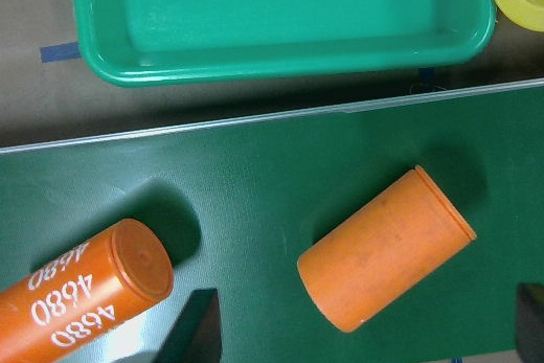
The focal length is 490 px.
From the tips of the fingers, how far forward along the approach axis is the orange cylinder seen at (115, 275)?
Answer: 7.0 cm or so.
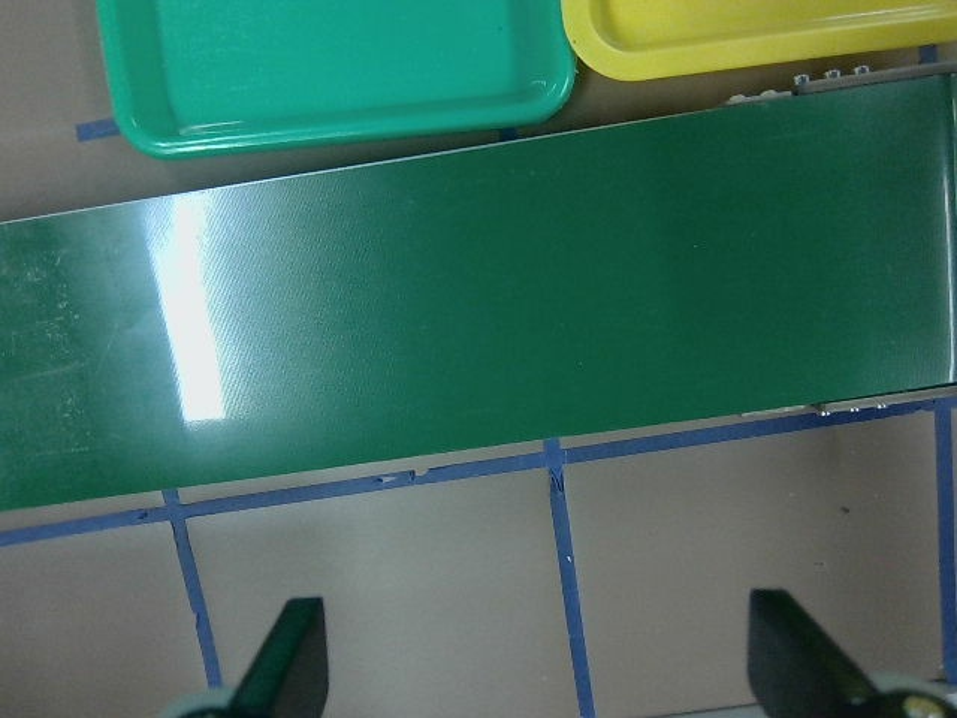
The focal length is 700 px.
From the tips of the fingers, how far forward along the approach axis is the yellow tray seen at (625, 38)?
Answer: 25.2 cm or so.
